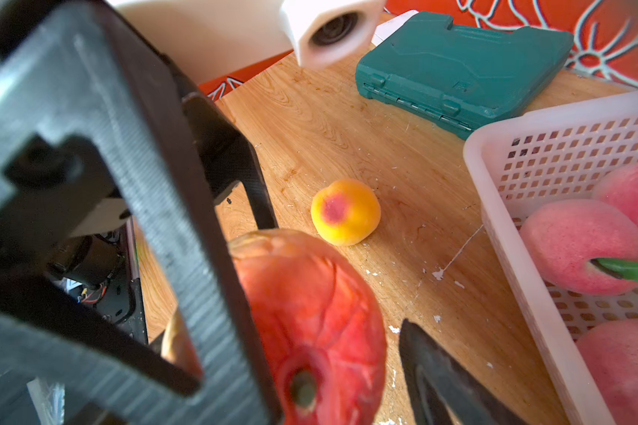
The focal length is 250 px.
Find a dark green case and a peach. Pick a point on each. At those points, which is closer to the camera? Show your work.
Dark green case: at (465, 76), depth ≈ 35.9 cm
Peach: at (345, 205), depth ≈ 27.9 cm
Compare the depths: 27.9 < 35.9
Closer: peach
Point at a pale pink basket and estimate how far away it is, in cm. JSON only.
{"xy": [537, 158], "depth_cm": 25.4}
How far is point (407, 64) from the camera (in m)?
0.41
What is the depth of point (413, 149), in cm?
38.7
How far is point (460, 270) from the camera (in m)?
0.28
